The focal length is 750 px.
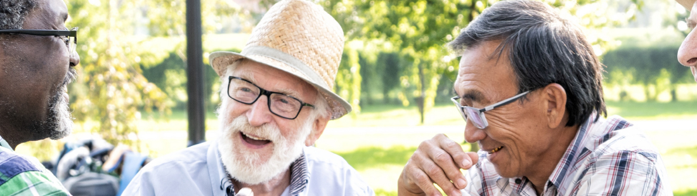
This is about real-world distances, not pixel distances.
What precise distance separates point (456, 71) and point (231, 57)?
16.7 feet

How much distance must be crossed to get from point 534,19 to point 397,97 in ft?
68.8

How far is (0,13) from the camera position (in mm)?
1426

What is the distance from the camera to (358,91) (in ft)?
44.4

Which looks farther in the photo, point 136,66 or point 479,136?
point 136,66

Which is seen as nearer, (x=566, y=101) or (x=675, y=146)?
(x=566, y=101)

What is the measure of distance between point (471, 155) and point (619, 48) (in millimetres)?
27049

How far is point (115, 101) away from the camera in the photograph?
896cm

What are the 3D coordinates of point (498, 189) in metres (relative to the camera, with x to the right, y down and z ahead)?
(0.49, 0.30, 2.43)

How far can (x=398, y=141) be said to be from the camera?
1507 centimetres

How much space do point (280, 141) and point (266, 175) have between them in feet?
0.41

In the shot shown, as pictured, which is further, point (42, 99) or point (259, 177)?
point (259, 177)

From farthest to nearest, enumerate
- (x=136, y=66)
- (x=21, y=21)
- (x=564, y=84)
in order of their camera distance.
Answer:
(x=136, y=66)
(x=564, y=84)
(x=21, y=21)

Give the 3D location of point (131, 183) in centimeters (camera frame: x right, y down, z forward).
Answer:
(-72, 29, 257)

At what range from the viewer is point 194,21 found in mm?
4570

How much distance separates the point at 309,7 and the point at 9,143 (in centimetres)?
136

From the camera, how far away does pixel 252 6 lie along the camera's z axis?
1576 centimetres

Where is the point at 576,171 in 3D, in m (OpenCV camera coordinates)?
(0.69, 0.22, 2.21)

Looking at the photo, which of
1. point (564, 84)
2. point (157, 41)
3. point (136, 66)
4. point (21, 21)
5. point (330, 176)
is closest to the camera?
point (21, 21)

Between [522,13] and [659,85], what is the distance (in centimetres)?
2742

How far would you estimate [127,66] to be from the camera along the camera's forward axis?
9.33m

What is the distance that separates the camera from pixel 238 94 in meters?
2.68

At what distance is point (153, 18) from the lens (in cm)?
1226
